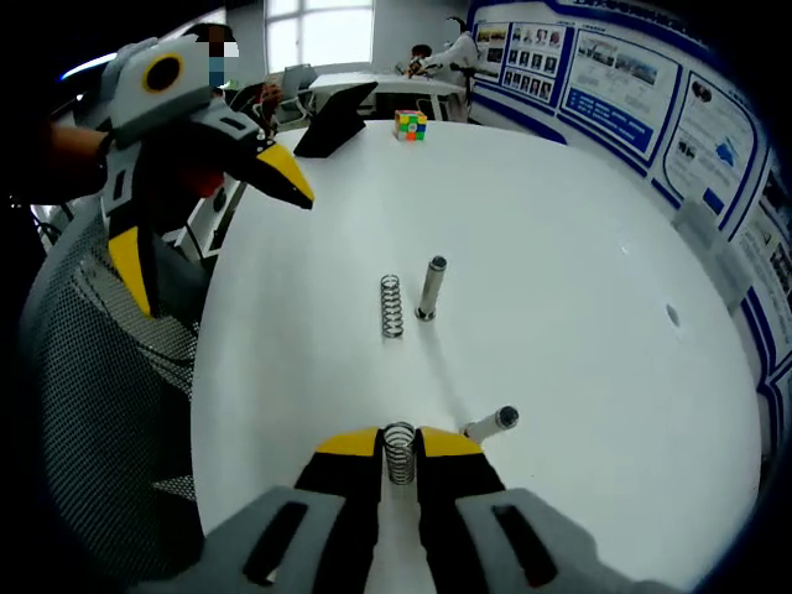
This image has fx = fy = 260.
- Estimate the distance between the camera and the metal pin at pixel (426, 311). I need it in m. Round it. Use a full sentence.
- Measured from the camera, the metal pin at pixel (426, 311) is 0.20 m away.
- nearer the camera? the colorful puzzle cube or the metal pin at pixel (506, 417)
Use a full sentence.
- Comparing the colorful puzzle cube with the metal pin at pixel (506, 417), the nearer to the camera is the metal pin.
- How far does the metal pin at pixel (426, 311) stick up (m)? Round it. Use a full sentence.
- As it sits, the metal pin at pixel (426, 311) is 0.06 m tall.
